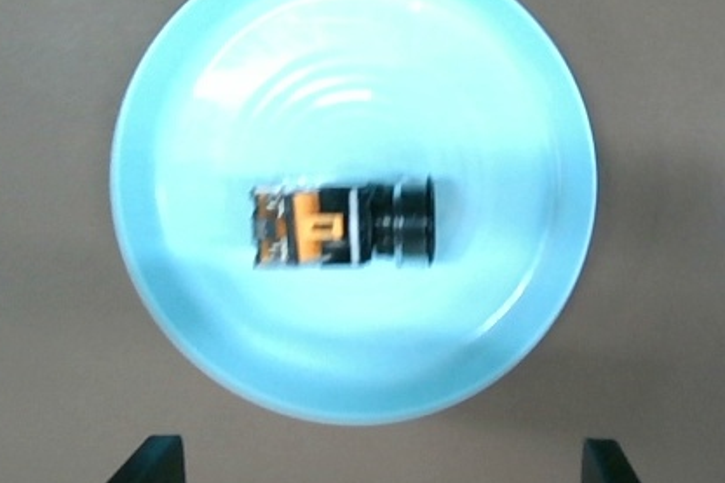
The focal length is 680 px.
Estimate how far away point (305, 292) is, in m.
0.277
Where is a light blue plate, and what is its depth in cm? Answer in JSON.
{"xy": [337, 60], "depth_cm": 26.3}
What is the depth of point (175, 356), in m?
0.287
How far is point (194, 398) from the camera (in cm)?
28.9
